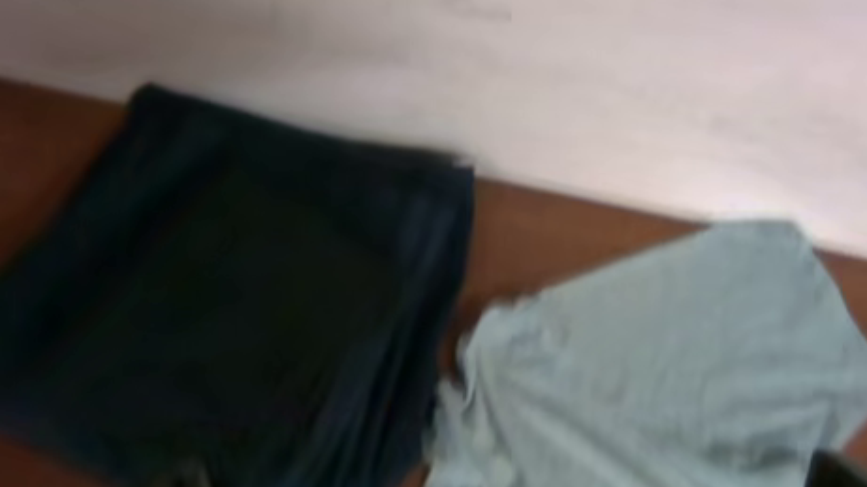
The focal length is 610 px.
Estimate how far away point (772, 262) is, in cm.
44.5
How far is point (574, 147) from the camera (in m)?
0.392
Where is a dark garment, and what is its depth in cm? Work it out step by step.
Pixel: (207, 326)
Opposite edges: (51, 222), (434, 383)
Size in pixels = sqrt((434 - 51)^2 + (383 - 222)^2) = 415 px
Actual size: about 25.5 cm
Depth = focal length * actual size / size in pixels = 610 * 25.5 / 415 = 37.5 cm
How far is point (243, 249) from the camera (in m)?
0.365
